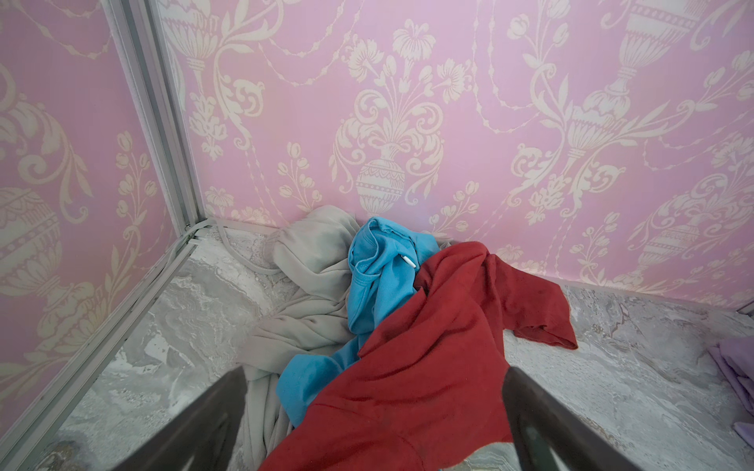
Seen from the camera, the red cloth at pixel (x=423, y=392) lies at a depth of 9.8 in.
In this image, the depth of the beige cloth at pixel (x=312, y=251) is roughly 14.6 in.
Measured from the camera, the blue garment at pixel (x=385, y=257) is 12.7 in away.
